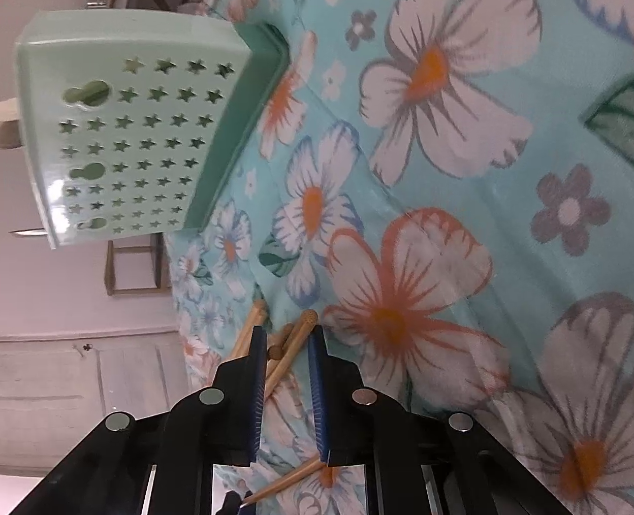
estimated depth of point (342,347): 0.135 metres
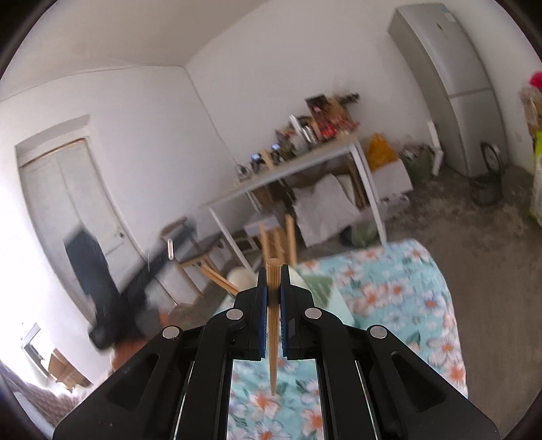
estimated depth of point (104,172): 1.430 metres
